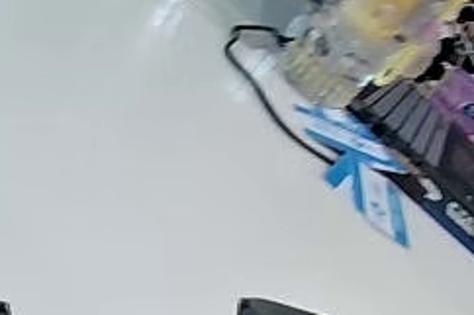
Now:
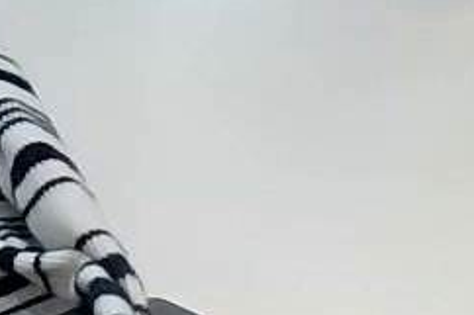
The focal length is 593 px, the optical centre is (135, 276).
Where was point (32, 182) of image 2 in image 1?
moved
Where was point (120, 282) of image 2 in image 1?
moved
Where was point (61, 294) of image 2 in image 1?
moved
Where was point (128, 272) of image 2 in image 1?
moved
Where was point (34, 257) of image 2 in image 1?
moved
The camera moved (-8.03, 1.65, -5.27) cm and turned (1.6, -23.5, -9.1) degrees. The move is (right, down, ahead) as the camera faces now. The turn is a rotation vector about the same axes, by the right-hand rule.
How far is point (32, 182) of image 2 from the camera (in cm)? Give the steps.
In image 1: it moved, so can't triangulate
Depth ~ 9.6 cm
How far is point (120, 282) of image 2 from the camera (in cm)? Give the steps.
In image 1: it moved, so can't triangulate
Depth ~ 8.8 cm
